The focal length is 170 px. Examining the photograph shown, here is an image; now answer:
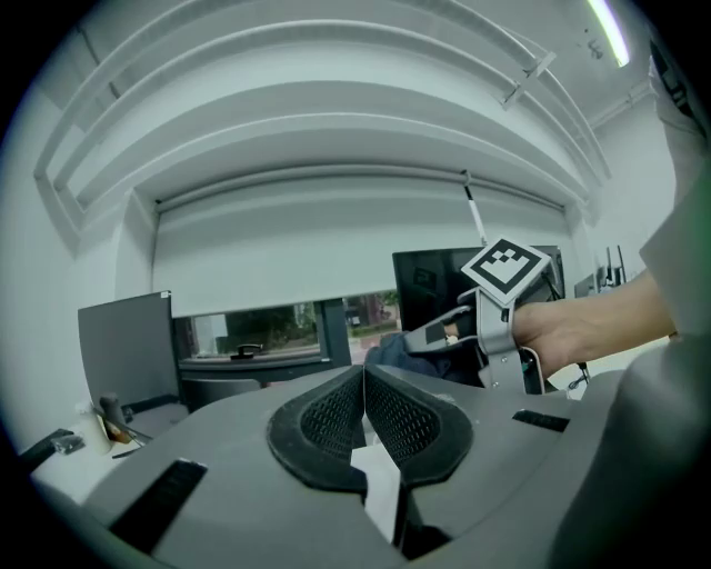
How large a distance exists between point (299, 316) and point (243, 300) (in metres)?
0.247

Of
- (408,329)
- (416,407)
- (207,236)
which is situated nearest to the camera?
(416,407)

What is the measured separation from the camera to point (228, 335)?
67.2cm

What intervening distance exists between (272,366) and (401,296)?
2.223 ft

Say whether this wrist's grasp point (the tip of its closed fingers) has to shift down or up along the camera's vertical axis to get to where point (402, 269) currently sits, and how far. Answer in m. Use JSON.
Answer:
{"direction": "up", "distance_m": 0.076}

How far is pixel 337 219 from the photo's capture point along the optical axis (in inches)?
27.08

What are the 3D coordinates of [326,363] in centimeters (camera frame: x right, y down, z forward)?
(-14.1, 33.8, 66.8)

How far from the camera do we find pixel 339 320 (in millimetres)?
668

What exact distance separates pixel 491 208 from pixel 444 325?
3.743 ft

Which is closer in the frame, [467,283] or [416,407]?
[416,407]

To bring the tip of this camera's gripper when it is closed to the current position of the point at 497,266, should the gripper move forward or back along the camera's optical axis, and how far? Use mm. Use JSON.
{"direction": "forward", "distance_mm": 26}

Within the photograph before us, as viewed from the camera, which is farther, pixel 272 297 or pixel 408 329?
pixel 272 297

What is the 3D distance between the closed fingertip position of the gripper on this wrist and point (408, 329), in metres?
0.149

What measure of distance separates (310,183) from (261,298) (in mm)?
549

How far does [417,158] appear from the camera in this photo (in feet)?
2.318

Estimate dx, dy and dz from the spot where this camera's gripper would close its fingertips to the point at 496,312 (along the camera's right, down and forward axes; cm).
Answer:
(10.9, -2.9, 0.9)

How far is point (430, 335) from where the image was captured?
0.172m

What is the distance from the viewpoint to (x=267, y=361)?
2.123 ft

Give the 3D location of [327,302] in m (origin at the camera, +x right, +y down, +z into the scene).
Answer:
(-0.130, 0.074, 0.670)

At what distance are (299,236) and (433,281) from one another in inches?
22.74

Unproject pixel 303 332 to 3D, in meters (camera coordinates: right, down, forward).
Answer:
(-0.253, 0.220, 0.728)

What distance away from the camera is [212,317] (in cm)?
65.5

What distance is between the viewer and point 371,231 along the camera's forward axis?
2.312ft

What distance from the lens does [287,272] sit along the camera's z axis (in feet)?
2.073

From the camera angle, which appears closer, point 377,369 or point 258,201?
point 377,369

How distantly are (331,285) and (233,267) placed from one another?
42.0 centimetres

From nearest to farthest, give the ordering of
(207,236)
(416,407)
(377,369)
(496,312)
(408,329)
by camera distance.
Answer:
(416,407) < (377,369) < (496,312) < (408,329) < (207,236)
